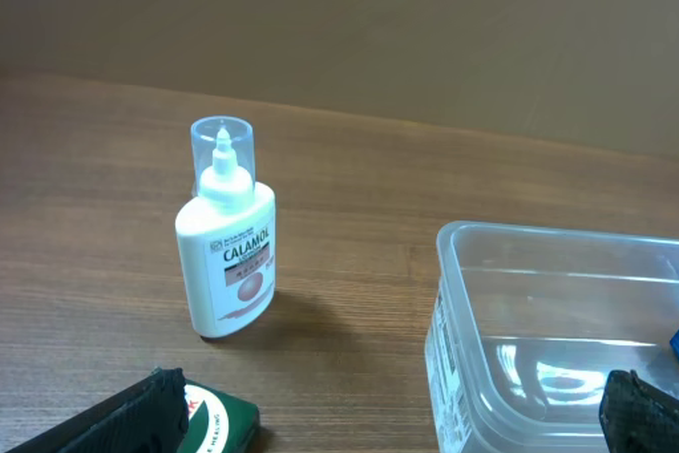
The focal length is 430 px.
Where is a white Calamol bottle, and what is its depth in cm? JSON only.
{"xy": [226, 219], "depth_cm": 22.9}
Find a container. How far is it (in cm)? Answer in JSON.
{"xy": [565, 304], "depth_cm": 30.0}
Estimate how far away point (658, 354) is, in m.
0.332
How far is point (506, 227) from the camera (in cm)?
25.2
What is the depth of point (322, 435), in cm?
24.2
